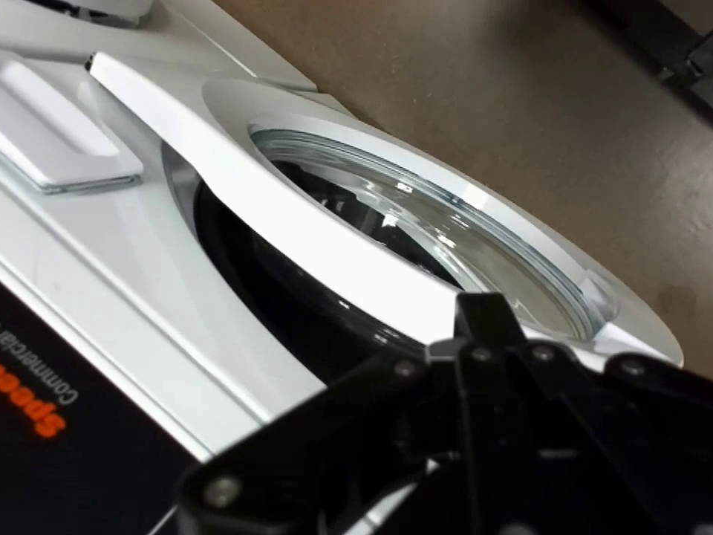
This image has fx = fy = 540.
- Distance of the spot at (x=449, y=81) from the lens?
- I'd say 1011 mm.
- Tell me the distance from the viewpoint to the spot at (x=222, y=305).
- Approximately 365 mm.
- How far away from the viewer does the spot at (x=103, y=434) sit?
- The camera is 253 mm from the spot at (x=103, y=434).
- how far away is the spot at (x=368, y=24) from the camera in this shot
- Its depth is about 1021 mm.
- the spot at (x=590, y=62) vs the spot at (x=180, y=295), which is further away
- That would be the spot at (x=590, y=62).
